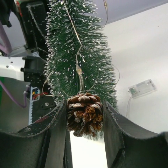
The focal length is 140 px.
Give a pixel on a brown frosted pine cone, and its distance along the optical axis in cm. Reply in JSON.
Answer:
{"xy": [84, 117], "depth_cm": 12.6}

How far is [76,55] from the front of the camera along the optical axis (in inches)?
6.75

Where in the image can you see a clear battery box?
(141, 87)

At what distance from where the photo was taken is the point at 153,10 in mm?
585

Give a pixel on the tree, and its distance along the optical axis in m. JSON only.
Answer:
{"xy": [78, 59], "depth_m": 0.174}

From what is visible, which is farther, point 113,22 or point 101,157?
point 113,22

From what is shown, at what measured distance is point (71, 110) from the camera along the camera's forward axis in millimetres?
134

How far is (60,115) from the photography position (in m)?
0.103

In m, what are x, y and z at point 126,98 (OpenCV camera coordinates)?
(0.139, 0.048, 0.446)

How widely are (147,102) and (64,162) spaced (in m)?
0.312

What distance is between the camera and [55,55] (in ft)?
0.555

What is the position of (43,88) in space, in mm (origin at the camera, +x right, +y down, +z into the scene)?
(-152, 15, 517)

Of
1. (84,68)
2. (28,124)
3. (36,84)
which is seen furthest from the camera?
(28,124)

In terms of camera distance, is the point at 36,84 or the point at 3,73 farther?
the point at 36,84

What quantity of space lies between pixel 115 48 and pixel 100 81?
0.405 metres

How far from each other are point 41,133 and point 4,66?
418mm

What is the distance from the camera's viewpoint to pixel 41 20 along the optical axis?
8.08 inches

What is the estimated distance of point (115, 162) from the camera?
7.5cm

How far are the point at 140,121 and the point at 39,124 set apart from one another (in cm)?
38.1

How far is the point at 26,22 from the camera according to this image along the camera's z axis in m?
0.210
